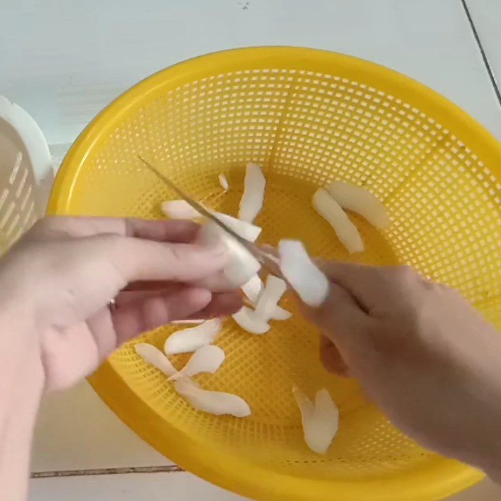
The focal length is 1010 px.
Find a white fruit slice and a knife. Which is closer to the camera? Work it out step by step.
White fruit slice: pixel (212, 399), depth ≈ 70.9 cm
Knife: pixel (207, 214), depth ≈ 63.9 cm
Compare the depths: 63.9 < 70.9
Closer: knife
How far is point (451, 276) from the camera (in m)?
0.75
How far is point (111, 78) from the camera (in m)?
0.83
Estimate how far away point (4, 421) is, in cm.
48.5
